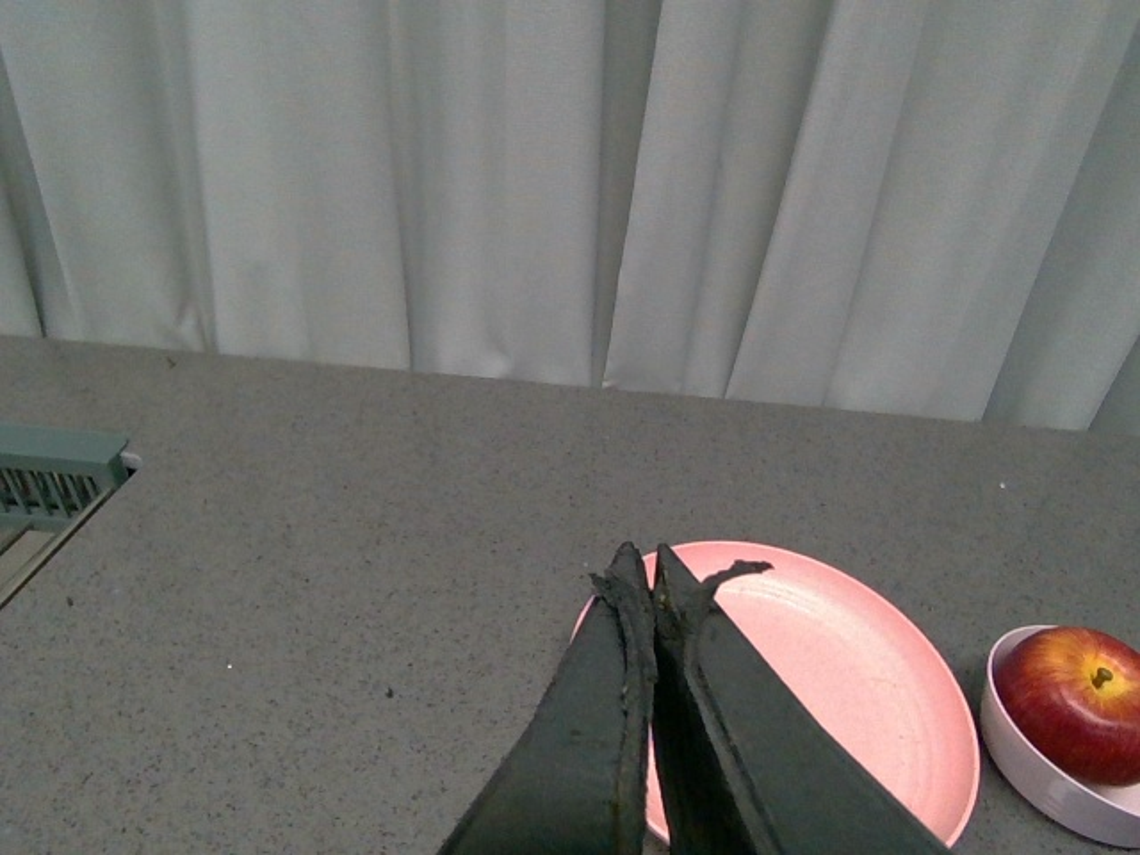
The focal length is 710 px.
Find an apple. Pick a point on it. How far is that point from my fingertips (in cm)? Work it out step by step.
Where the fingertips would meet: pixel (640, 567), depth ≈ 10.2 cm
Apple: pixel (1073, 677), depth ≈ 37.1 cm
Forward = object depth - fingertip depth = 37.1 - 10.2 = 26.9 cm
Right of the fingertips ≈ 25.5 cm
Down from the fingertips ≈ 10.8 cm
Straight-line distance = √(forward² + right² + down²) = √(26.9² + 25.5² + 10.8²) = 38.6 cm
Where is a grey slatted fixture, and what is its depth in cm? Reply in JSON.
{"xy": [54, 471], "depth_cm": 59.3}
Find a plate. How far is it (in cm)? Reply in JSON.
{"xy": [855, 677], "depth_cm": 43.2}
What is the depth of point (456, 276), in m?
0.693
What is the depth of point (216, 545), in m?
0.510
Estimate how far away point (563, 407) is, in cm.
69.9
